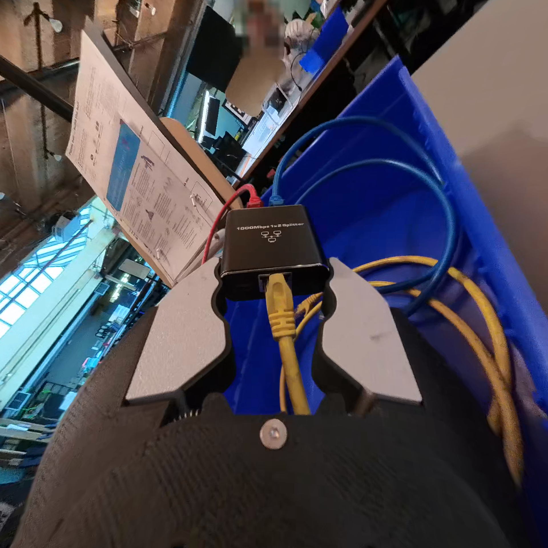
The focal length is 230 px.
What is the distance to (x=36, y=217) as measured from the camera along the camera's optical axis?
4686 mm

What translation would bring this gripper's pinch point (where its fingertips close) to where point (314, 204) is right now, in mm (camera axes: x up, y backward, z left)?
(78, -139, -49)

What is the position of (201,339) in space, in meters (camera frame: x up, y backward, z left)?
(-0.022, -0.077, 0.024)

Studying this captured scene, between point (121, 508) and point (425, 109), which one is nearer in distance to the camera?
point (121, 508)

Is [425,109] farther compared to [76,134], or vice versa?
[76,134]

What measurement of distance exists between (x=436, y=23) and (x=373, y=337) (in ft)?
6.51

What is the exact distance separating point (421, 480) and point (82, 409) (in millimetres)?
77

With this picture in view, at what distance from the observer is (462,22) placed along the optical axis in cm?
125.3

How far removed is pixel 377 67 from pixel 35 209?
608.2cm

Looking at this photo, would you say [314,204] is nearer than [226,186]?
Yes

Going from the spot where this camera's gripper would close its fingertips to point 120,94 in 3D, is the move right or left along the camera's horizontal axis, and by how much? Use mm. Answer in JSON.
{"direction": "left", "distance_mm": 283}

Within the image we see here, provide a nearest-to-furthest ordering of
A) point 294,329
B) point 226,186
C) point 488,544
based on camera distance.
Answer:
point 488,544
point 294,329
point 226,186

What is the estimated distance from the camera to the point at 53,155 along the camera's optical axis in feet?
13.82

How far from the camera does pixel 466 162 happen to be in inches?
8.04

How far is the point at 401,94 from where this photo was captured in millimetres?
190

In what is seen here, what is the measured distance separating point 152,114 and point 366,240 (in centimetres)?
42.5

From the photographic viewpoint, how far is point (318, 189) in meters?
0.27

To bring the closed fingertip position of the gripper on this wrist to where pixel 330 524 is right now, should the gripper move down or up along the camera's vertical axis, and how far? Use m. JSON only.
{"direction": "down", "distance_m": 0.050}

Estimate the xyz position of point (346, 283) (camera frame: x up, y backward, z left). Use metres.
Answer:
(-0.004, -0.103, -0.032)

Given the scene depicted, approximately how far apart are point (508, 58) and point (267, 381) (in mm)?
398

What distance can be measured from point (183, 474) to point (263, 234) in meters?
0.10

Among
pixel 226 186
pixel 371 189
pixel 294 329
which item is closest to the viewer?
pixel 294 329

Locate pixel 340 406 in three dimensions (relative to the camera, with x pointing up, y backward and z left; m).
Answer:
(-0.034, -0.058, -0.017)

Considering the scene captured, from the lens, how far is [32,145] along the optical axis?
3.45m

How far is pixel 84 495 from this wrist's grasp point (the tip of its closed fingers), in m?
0.12

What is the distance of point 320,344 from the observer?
0.245ft

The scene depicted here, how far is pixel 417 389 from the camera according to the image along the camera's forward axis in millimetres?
63
